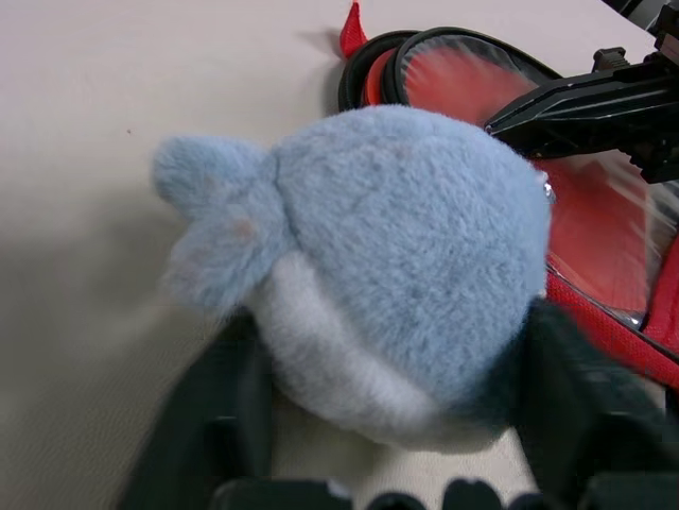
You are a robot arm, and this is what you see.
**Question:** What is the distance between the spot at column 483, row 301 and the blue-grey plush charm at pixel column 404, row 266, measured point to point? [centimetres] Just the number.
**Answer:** 1.7

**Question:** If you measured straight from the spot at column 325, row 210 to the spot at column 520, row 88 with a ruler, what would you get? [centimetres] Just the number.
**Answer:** 20.1

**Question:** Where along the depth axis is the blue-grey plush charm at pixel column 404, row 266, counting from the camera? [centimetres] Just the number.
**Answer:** 7.2

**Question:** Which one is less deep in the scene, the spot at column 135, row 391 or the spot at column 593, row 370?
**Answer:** spot at column 593, row 370

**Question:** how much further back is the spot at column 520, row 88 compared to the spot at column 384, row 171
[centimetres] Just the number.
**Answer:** 15.0

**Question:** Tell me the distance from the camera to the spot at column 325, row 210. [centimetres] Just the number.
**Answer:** 7.2

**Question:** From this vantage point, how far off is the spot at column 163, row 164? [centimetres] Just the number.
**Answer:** 7.8

